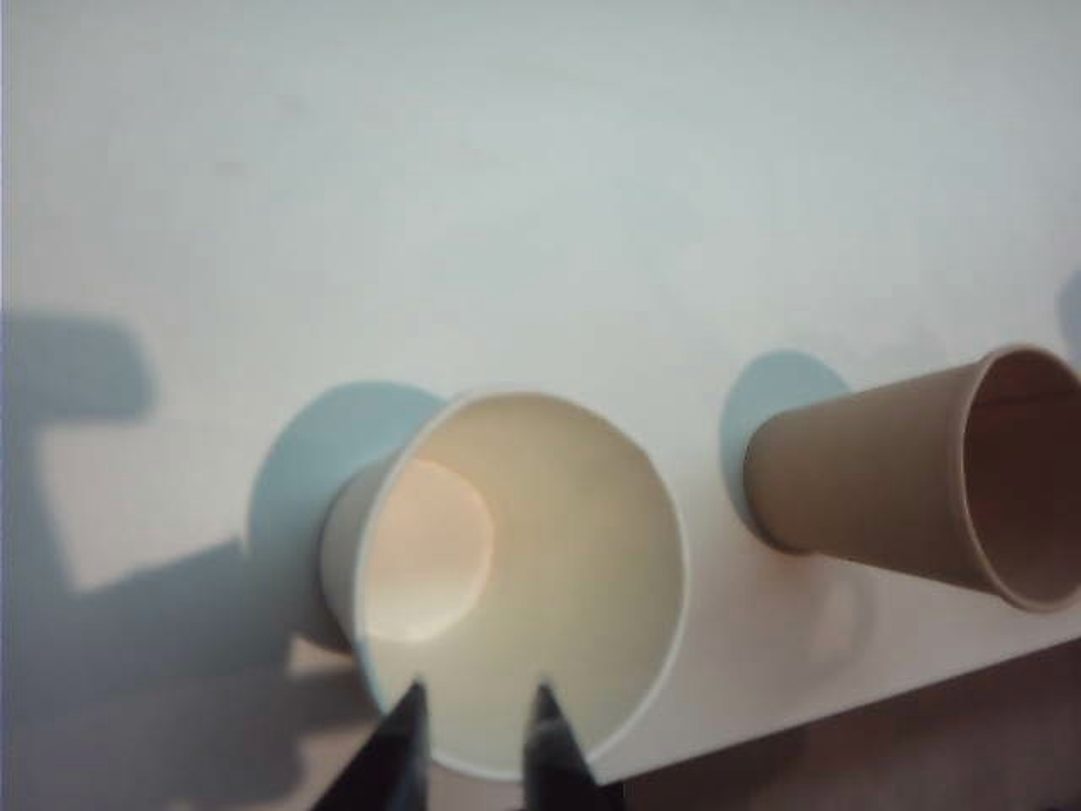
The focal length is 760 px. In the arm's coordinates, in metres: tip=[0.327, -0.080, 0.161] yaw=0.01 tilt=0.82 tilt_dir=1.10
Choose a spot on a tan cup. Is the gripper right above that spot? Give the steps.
Tan cup: pixel (939, 477)
Going straight down, the gripper lands at: (379, 663)
Offset right in the picture ≈ 0.140 m
Offset up in the picture ≈ 0.043 m
Picture right, in the arm's axes = (cos(yaw), sin(yaw)) = (cos(0.01), sin(0.01)) = (1.000, 0.010)
Picture up, in the arm's axes = (-sin(yaw), cos(yaw)) = (-0.010, 1.000)
Move = offset right × picture right + offset up × picture up = 0.140 × (1.000, 0.010) + 0.043 × (-0.010, 1.000) = (0.140, 0.044) m
Target = tip + move = (0.327, -0.080) + (0.140, 0.044) = (0.467, -0.036) m
Length of the move = √(0.140² + 0.044²) = 0.147 m
Lined up (within 0.02 m)? 0.147 ≥ 0.02, so no
